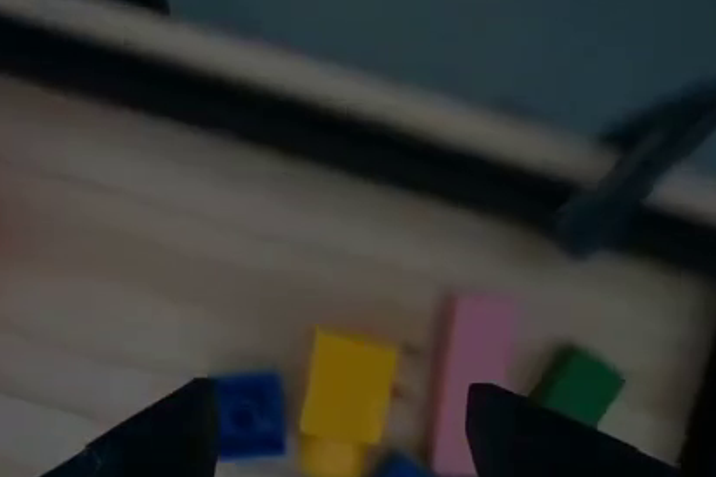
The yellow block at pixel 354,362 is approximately 3.0 centimeters in width.
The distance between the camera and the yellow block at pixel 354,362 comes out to 20.7 centimeters.
